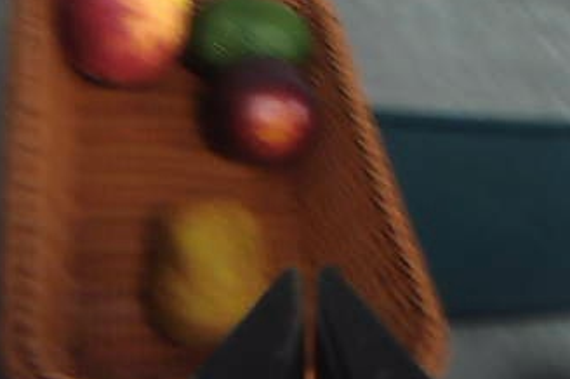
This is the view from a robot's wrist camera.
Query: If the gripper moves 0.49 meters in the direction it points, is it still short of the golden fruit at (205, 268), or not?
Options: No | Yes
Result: No
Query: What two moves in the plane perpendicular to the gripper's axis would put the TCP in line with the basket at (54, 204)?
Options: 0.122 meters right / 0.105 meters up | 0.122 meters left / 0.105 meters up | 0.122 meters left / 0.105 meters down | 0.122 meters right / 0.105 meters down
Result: 0.122 meters left / 0.105 meters down
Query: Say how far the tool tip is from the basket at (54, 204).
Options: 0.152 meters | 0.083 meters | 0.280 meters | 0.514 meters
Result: 0.280 meters
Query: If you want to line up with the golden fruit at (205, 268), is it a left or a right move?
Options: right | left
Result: left
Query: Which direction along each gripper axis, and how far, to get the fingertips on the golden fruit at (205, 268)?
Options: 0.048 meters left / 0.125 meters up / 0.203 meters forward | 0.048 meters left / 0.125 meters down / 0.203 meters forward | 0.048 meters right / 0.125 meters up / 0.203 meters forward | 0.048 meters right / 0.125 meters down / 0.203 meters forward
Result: 0.048 meters left / 0.125 meters down / 0.203 meters forward
